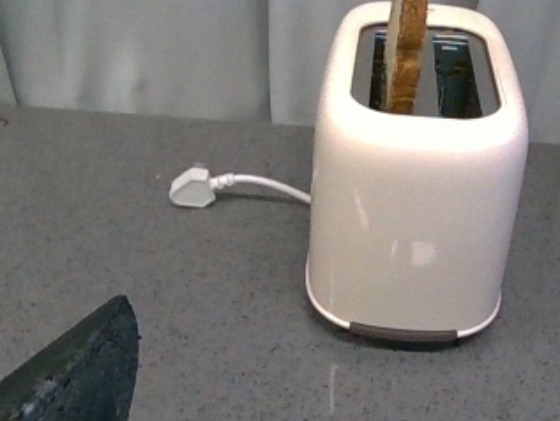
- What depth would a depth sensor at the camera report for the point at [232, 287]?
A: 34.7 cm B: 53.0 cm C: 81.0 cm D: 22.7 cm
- B
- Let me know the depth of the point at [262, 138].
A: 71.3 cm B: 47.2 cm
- A
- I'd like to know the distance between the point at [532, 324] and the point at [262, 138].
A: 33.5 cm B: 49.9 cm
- A
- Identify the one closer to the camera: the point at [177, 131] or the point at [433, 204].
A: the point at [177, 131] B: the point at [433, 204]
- B
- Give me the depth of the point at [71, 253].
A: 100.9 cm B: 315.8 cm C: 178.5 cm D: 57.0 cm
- D
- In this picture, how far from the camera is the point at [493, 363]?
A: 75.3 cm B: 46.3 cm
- B
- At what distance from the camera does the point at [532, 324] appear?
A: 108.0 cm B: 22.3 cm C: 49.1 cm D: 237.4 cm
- C
